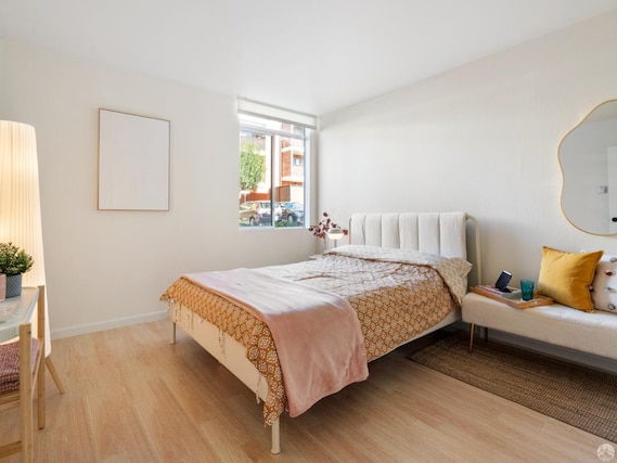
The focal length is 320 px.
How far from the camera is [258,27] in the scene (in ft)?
8.32

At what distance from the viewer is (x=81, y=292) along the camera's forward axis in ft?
10.3

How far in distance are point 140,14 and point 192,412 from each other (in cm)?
276

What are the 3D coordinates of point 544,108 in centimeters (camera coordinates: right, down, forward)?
(198, -103, 256)

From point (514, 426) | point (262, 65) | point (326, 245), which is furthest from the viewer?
point (326, 245)

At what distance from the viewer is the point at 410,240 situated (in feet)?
11.0

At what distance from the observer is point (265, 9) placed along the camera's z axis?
2.31 m

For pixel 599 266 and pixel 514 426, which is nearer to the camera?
pixel 514 426

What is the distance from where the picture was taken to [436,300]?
244cm

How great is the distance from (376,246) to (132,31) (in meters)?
3.00

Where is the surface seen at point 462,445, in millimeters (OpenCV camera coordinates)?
(765, 1058, 1536)

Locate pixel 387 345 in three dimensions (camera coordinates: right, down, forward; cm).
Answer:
(51, 73, 201)

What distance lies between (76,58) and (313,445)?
148 inches

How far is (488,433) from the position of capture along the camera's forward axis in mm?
1614

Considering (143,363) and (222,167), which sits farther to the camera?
(222,167)

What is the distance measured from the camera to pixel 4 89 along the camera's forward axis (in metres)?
2.78

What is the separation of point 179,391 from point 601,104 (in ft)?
11.9

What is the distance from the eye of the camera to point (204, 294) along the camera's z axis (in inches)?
90.1

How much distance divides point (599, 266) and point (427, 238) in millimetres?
1342

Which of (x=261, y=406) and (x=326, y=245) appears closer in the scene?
(x=261, y=406)

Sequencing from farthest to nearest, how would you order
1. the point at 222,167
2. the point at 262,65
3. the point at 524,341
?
the point at 222,167 → the point at 262,65 → the point at 524,341

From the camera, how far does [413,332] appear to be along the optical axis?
87.3 inches

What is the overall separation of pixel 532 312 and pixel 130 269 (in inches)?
143
